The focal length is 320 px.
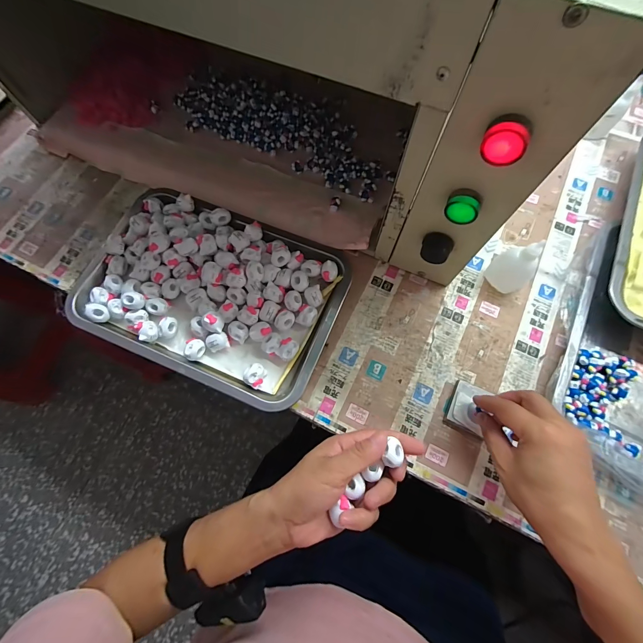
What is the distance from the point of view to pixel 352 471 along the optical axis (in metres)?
0.268

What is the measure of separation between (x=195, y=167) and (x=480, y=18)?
1.273 feet

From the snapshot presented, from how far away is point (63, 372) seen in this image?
1112 mm

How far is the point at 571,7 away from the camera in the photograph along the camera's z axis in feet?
0.497

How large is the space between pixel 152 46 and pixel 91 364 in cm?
99.6

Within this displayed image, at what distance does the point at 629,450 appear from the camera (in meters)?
0.333

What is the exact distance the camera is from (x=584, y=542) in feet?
0.746

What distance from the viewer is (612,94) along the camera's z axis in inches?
6.85

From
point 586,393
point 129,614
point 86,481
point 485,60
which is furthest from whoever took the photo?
point 86,481

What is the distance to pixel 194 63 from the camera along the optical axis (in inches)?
20.18

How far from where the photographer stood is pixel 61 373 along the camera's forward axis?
3.647 feet

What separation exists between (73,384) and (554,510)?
134.0 centimetres

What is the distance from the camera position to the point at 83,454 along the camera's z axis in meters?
1.021

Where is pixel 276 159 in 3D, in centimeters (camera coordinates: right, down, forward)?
(-6.5, -23.3, 45.7)

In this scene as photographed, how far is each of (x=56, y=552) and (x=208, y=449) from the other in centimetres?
50.8

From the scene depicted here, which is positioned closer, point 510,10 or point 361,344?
point 510,10

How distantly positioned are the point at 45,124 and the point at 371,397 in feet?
2.090

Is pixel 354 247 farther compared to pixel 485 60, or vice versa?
pixel 354 247

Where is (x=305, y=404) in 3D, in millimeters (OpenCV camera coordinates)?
(-18, 94, 363)

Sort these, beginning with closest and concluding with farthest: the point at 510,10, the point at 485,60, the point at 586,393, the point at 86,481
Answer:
the point at 510,10
the point at 485,60
the point at 586,393
the point at 86,481

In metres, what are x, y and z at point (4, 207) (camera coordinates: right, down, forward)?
(-0.469, -0.169, 0.470)

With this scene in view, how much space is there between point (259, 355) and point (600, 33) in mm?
355

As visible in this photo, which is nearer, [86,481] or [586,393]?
[586,393]
